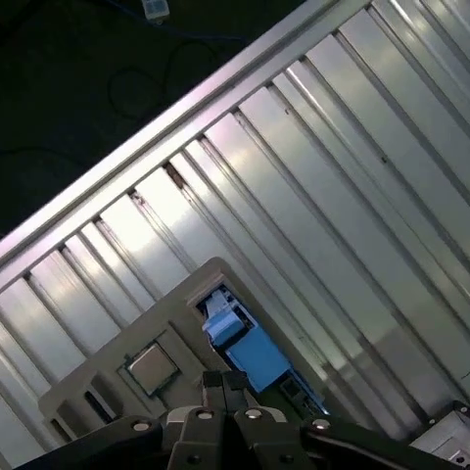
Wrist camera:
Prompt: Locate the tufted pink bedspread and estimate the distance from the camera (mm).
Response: Tufted pink bedspread not found

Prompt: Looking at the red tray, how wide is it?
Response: Not in the image

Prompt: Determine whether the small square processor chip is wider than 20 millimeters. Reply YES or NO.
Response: YES

